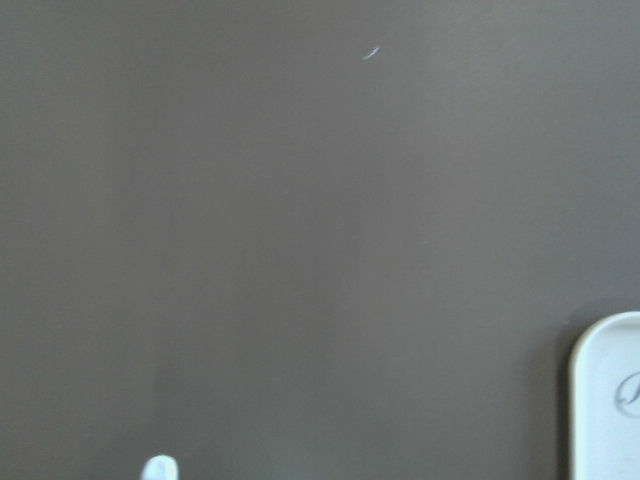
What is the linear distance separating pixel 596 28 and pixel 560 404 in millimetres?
233

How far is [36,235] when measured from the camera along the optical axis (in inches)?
12.50

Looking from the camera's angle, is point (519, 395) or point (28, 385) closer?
point (519, 395)

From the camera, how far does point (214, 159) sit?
1.007 feet

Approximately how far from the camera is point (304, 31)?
0.305 meters

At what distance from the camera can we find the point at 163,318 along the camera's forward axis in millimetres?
306

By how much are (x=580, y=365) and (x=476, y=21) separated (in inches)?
8.74

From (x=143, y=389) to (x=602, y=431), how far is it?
0.942ft

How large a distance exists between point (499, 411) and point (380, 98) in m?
0.209

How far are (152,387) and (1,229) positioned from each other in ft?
0.502

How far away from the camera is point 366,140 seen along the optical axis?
298 millimetres

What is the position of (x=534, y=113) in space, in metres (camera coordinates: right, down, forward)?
(0.133, -0.078, 0.288)

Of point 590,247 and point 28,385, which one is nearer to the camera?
point 590,247

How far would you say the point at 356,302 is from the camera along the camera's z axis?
29.4 centimetres

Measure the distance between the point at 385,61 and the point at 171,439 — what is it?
28.3cm

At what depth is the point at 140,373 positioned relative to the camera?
306 millimetres

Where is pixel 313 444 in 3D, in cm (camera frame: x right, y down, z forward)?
(-0.5, 13.1, 29.3)

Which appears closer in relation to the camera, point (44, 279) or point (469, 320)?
point (469, 320)

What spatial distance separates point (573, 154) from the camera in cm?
28.5

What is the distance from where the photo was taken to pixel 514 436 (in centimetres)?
28.1

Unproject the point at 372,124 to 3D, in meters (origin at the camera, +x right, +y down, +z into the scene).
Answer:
(0.033, -0.073, 0.298)
